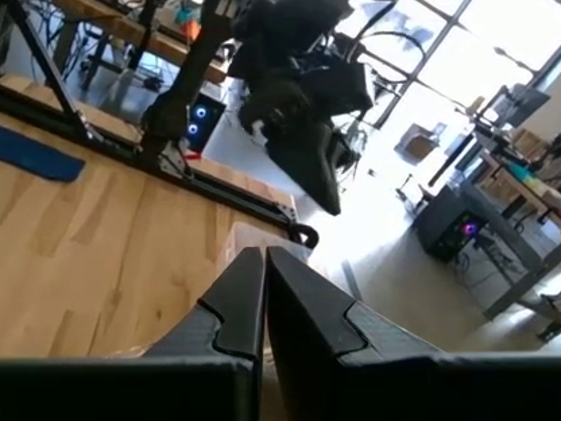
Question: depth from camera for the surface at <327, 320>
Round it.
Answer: About 7cm.

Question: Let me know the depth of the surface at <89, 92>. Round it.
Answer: Maybe 285cm.

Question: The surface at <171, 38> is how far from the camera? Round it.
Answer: 187cm.

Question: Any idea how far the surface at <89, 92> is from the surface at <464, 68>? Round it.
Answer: About 406cm apart.

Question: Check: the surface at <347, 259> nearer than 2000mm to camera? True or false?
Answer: false

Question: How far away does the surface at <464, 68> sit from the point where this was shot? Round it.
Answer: It's about 504cm away.

